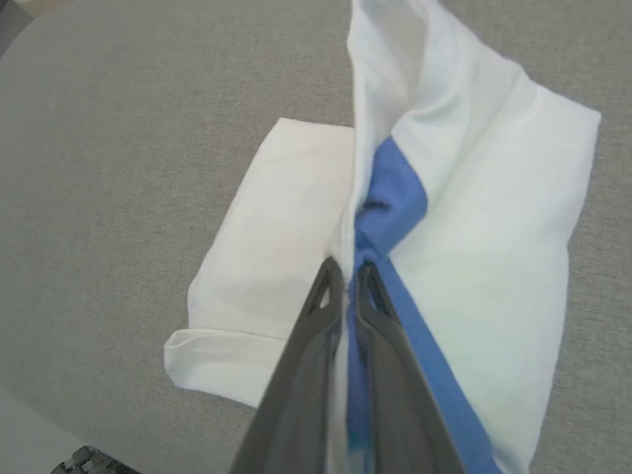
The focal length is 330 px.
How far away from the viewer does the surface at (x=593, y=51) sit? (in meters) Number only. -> 0.189
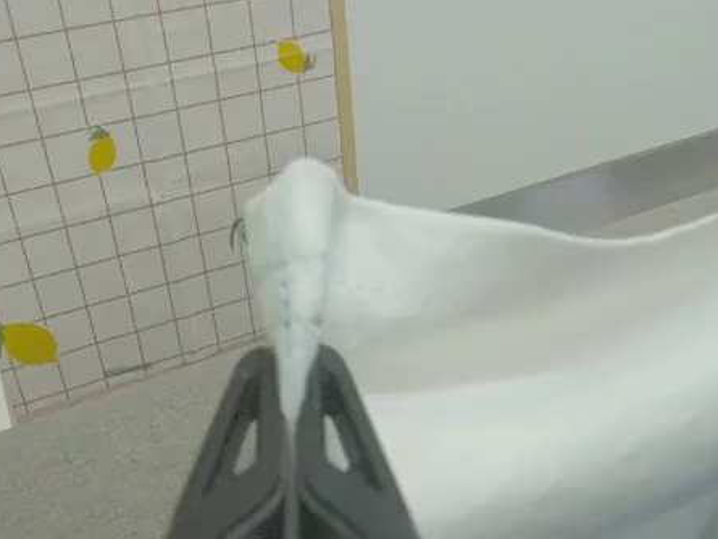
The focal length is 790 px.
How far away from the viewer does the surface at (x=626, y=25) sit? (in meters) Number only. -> 1.372
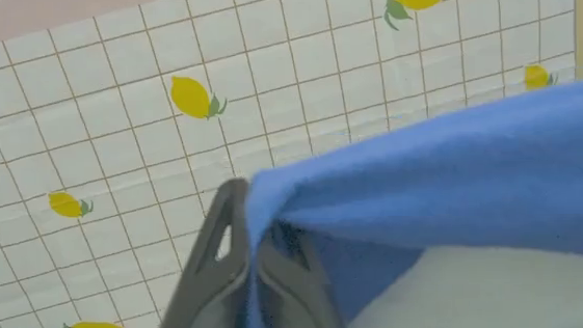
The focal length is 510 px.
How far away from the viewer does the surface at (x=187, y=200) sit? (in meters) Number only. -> 0.616
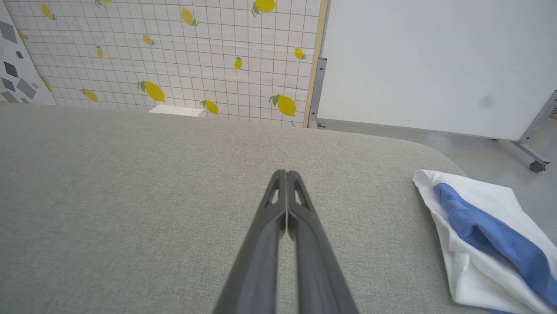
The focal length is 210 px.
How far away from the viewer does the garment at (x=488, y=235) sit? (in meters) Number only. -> 0.202
